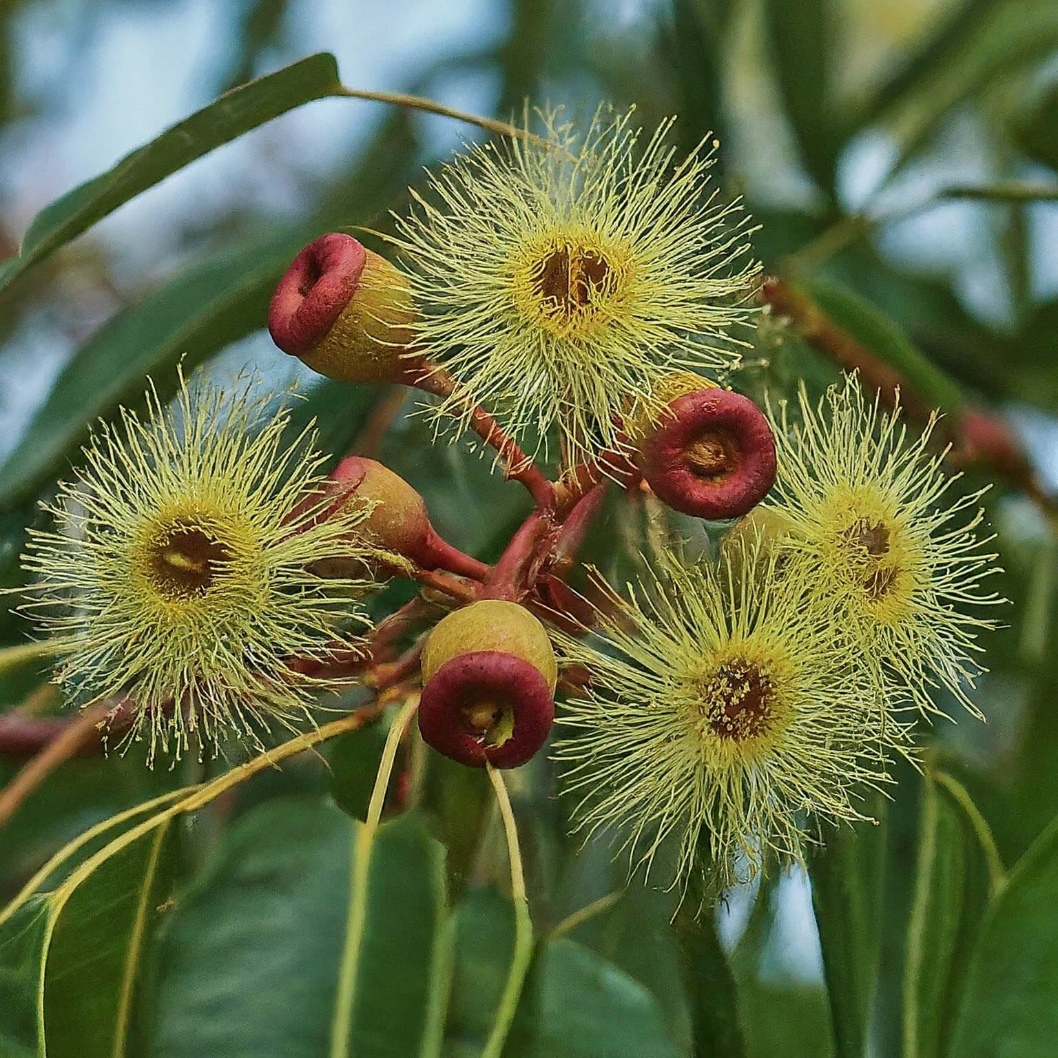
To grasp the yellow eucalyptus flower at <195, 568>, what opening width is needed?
Just about 2.8 centimeters.
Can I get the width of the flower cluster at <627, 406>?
It's about 7.5 centimeters across.
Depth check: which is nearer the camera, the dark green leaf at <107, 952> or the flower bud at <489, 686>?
Going with the flower bud.
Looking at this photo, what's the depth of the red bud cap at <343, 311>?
The depth is 15.7 centimeters.
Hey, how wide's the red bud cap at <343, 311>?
About 1.1 centimeters, judging by the image.
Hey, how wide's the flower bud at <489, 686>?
I'd put it at 1.0 centimeters.
